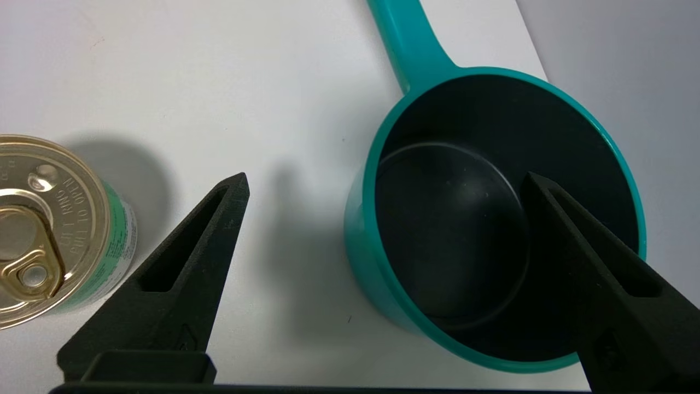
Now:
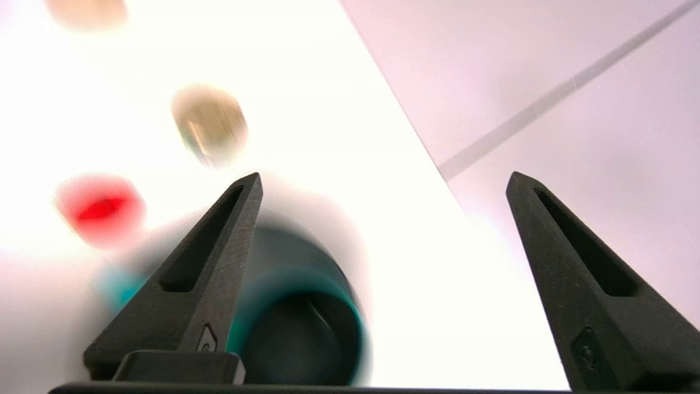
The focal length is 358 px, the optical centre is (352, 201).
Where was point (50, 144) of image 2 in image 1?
out of view
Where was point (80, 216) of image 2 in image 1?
out of view
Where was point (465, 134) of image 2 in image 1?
out of view
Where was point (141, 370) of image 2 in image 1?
on the gripper
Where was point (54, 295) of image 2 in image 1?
out of view
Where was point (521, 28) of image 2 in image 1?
out of view
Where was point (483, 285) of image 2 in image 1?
out of view
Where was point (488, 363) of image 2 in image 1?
out of view
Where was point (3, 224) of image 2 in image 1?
out of view
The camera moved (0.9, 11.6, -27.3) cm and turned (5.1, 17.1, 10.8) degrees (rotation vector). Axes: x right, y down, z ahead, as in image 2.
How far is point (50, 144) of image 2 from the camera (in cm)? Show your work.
Same point in image 1: out of view, so can't triangulate
Depth by eye ≈ 32.3 cm
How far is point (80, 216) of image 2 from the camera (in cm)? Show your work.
Same point in image 1: out of view, so can't triangulate
Depth by eye ≈ 31.1 cm
